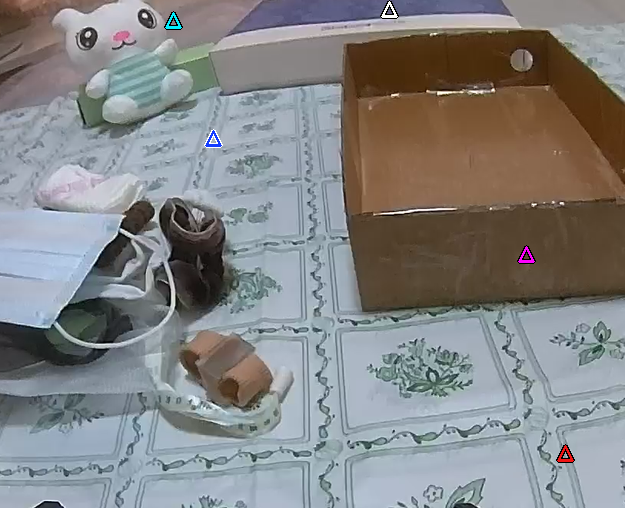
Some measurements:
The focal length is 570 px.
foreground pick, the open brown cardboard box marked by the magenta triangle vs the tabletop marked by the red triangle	The tabletop
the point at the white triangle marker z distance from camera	68.8 centimeters
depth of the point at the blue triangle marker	57.7 centimeters
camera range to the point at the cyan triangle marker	116.8 centimeters
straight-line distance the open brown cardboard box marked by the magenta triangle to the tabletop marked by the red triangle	11.2 centimeters
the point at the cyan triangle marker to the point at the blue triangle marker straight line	73.9 centimeters
